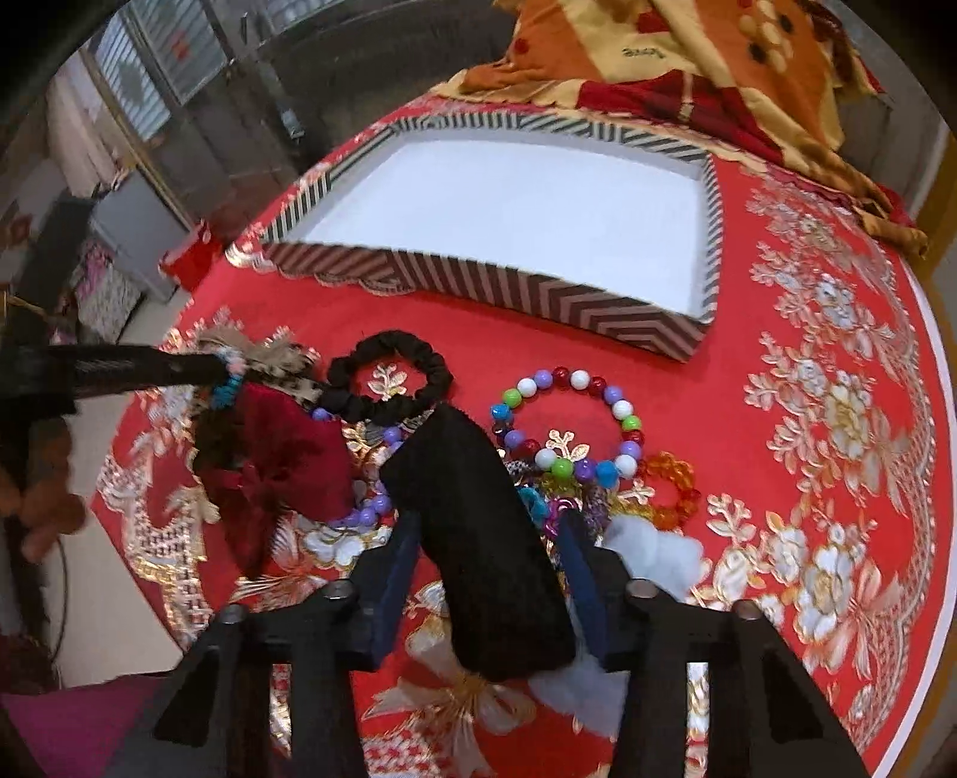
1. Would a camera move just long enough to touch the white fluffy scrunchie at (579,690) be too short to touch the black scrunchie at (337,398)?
Yes.
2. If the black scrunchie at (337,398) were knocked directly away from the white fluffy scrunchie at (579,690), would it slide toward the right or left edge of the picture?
Left.
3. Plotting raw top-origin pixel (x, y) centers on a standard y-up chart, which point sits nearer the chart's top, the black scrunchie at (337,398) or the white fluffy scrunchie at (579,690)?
The white fluffy scrunchie.
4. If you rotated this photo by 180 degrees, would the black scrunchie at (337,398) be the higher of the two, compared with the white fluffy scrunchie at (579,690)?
No.
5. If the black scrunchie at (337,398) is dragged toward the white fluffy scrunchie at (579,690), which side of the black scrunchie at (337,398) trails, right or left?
Left.
